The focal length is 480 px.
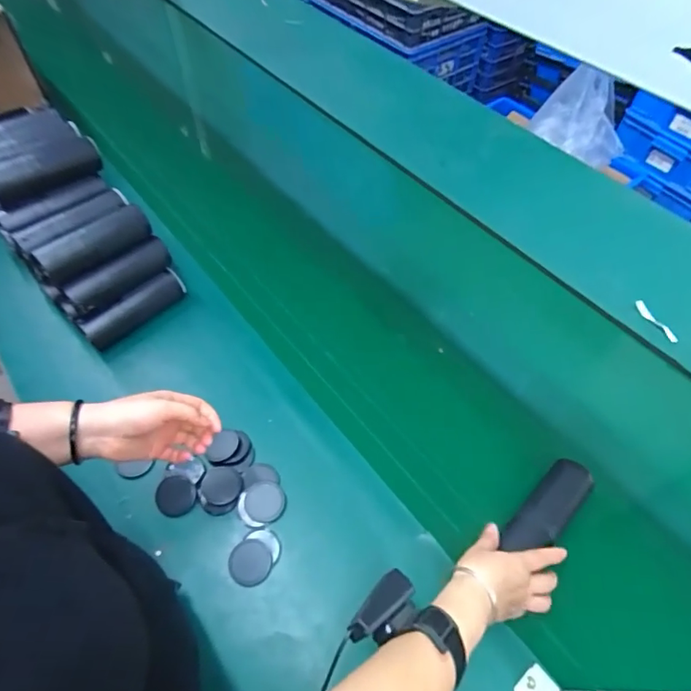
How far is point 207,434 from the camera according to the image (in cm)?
52.3

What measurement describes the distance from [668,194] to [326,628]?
180.9 cm

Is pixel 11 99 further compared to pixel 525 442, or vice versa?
pixel 11 99

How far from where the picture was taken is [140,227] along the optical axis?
74.9 centimetres

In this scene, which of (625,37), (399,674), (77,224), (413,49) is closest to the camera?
(625,37)

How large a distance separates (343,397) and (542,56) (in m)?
1.63

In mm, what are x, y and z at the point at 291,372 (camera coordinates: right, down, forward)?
(-86, 43, 766)

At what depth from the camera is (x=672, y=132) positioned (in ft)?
5.09

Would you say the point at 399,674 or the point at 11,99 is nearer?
the point at 399,674

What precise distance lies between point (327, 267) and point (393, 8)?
3.207 feet

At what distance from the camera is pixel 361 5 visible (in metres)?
1.78

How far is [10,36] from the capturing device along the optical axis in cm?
104.2

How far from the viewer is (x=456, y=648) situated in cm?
39.9

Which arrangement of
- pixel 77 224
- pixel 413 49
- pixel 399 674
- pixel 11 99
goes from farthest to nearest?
1. pixel 413 49
2. pixel 11 99
3. pixel 77 224
4. pixel 399 674

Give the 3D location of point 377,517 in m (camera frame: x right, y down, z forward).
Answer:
(0.043, 0.228, 0.634)

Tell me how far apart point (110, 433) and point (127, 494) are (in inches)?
8.62

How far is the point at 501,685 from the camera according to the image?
1.709 feet

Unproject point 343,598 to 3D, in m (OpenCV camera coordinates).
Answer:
(-0.002, 0.301, 0.567)

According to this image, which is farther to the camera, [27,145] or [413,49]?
[413,49]

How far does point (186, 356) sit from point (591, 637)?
26.44 inches

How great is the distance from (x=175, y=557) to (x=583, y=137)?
167.8 cm

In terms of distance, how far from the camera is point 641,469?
0.84 meters

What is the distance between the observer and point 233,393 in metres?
0.75
